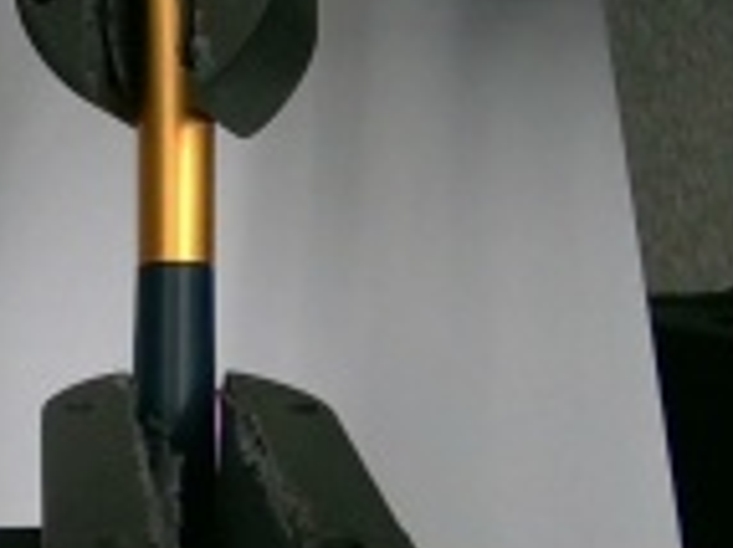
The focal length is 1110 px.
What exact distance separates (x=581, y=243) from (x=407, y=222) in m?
0.04

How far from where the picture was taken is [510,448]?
23.9cm

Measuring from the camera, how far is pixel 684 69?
137.4 cm

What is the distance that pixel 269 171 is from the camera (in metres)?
0.27

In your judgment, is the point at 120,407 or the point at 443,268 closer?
the point at 120,407

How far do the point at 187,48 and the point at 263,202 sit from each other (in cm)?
17.1

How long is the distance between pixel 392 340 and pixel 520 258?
0.04m

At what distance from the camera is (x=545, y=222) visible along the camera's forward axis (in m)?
0.28

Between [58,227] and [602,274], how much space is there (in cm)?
12.2

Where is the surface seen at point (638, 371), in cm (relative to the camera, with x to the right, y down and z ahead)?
(5.6, 2.2, 25.9)

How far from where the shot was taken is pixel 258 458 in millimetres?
89

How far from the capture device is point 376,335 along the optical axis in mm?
247

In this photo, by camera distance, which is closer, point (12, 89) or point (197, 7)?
point (197, 7)

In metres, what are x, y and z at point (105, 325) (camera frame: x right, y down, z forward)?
(-0.055, 0.010, 0.231)

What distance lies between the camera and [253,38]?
0.09 meters

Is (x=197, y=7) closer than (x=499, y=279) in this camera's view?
Yes

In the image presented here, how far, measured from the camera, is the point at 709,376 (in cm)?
38.6
